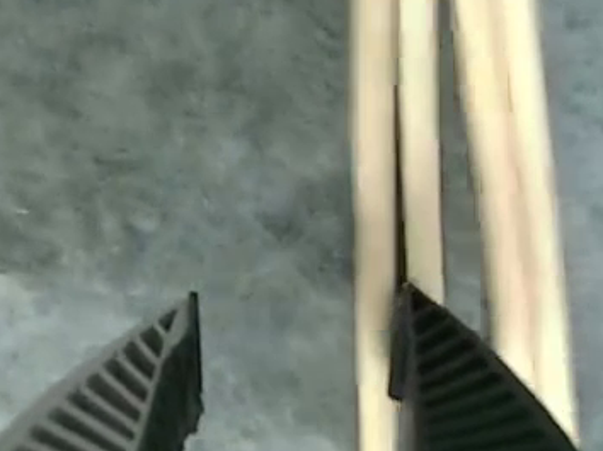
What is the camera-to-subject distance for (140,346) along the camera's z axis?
0.109 metres

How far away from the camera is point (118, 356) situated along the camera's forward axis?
4.21 inches

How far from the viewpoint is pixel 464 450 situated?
9.5 cm

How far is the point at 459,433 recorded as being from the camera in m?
0.098

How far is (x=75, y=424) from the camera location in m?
0.096

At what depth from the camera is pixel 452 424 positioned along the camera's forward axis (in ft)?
0.325
